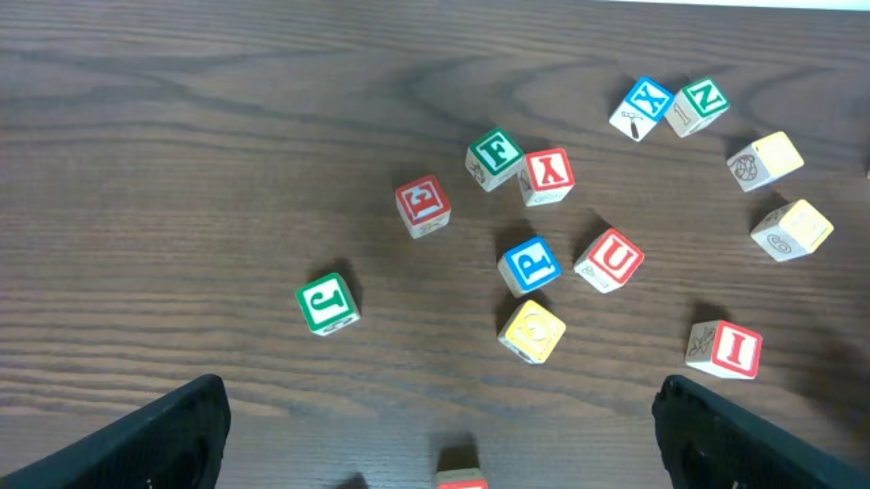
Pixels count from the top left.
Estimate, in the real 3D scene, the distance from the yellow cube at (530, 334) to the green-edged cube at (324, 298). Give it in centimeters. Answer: About 13.5 centimeters.
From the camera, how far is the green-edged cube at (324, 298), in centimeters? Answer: About 28.4 centimeters.
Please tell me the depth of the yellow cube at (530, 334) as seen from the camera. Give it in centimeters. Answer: About 28.3 centimeters.
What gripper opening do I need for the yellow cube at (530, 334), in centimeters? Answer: About 3.3 centimeters.
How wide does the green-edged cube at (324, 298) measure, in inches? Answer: About 1.2 inches.
